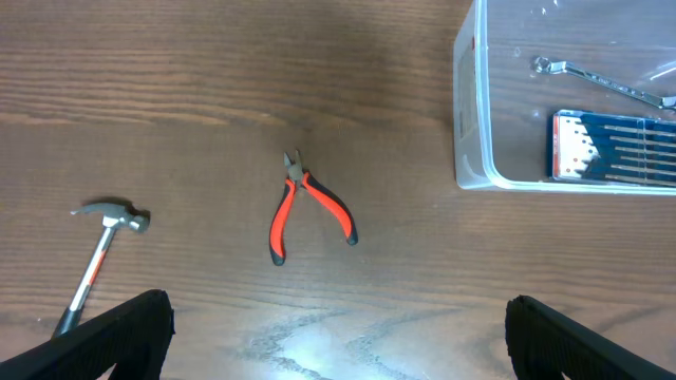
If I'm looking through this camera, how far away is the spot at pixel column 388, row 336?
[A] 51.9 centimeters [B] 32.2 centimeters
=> B
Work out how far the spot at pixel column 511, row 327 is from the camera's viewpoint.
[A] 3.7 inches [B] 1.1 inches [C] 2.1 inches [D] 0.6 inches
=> A
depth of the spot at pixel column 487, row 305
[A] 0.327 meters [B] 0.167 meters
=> A
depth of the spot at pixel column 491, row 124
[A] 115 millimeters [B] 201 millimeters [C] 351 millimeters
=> C
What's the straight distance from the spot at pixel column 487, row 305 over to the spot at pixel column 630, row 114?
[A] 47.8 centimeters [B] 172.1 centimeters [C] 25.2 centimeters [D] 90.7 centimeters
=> C
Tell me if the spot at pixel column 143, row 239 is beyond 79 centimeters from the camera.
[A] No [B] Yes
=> A
